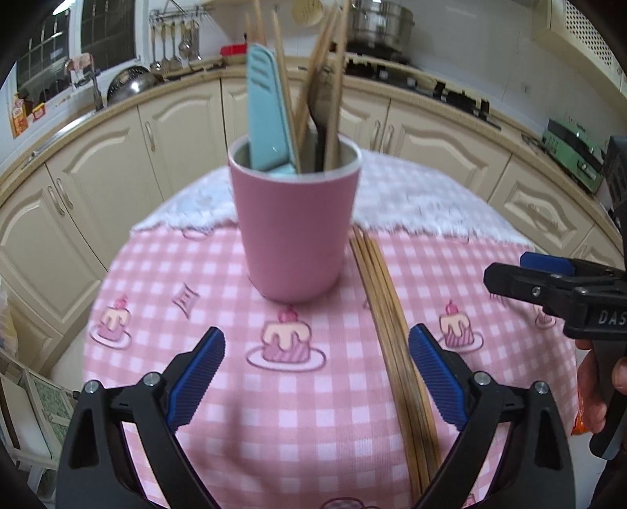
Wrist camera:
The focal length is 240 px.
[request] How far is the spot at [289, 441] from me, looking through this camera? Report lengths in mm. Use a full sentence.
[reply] Measured from the camera, the spot at [289, 441] is 122 millimetres away.
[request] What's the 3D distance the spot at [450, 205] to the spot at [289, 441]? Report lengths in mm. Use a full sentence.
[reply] Taking depth into account, the spot at [450, 205] and the spot at [289, 441] are 331 millimetres apart.
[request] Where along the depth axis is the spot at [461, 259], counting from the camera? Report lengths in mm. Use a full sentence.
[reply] From the viewpoint of this photo, the spot at [461, 259] is 236 millimetres away.
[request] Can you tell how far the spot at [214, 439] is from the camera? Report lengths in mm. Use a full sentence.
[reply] The camera sees the spot at [214, 439] at a depth of 116 millimetres.
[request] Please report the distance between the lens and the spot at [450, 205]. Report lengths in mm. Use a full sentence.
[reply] Seen from the camera, the spot at [450, 205] lies at a depth of 295 millimetres.
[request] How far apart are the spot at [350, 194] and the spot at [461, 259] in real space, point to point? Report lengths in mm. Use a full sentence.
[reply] Between the spot at [350, 194] and the spot at [461, 259], the distance is 181 millimetres.
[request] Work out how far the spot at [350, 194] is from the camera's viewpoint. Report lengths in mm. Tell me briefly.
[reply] The camera depth at the spot at [350, 194] is 131 millimetres.
